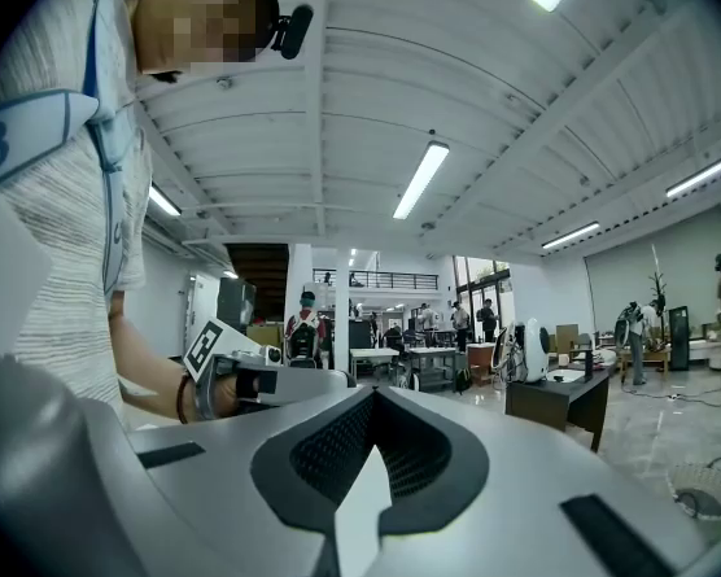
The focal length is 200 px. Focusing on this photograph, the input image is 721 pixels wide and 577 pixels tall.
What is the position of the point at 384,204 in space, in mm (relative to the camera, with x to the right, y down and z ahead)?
(331, -1214, 2674)

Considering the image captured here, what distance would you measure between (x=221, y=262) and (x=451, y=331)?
5526mm

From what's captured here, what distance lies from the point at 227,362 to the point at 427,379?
343.2 centimetres

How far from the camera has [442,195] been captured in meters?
2.359

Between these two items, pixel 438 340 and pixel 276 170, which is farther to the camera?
pixel 438 340

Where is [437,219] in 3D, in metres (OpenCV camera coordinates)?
(1.239, -1.127, 2.940)

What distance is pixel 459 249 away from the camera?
360.8cm

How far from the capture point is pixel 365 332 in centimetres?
331.2

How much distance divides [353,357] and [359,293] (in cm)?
180.9

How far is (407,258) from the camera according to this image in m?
4.481

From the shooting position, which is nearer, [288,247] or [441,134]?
[441,134]

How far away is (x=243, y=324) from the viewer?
10.294 feet

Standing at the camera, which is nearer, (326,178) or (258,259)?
(326,178)

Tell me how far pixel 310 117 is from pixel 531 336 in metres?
2.200

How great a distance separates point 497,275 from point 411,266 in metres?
2.096

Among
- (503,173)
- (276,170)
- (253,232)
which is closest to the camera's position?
(503,173)

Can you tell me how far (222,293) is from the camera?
10.209 ft

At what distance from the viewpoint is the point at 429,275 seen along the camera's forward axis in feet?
14.606

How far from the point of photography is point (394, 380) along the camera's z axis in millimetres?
2912

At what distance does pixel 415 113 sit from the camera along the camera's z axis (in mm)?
1306

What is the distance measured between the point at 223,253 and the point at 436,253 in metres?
4.683

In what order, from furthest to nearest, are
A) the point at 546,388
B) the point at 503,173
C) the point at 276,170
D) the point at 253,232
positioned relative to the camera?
the point at 253,232 > the point at 276,170 > the point at 503,173 > the point at 546,388

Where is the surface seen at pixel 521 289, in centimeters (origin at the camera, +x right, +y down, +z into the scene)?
(400.2, 2.4, 396.6)
